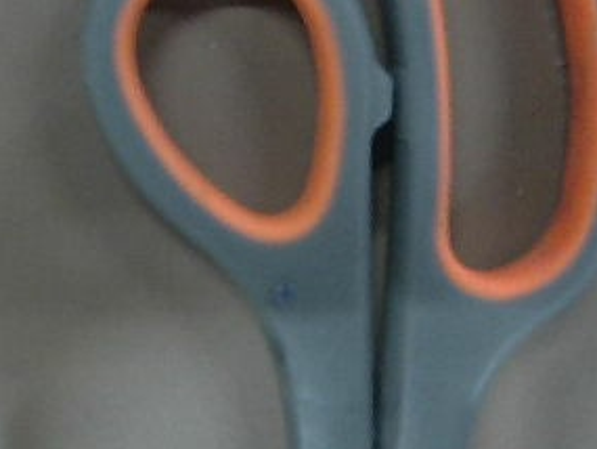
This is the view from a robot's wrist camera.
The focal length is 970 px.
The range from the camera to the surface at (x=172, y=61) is 0.143 metres.
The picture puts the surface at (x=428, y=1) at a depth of 0.141 metres.
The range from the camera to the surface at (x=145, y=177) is 0.142 metres.
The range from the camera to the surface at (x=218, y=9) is 0.143 metres.
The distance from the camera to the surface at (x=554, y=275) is 0.154 metres.
